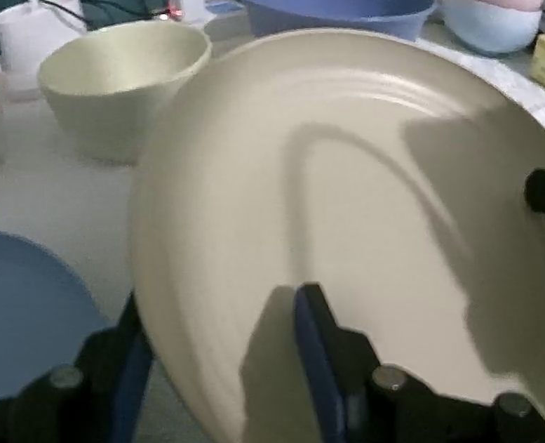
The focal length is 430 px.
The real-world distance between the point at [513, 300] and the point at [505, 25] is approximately 330 mm.
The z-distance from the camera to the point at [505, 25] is 352 mm.
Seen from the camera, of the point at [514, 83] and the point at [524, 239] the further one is the point at [514, 83].
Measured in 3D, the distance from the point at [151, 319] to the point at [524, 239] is 152 mm.
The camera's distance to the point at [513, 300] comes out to 150 mm.
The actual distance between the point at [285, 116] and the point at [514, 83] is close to 320 mm.
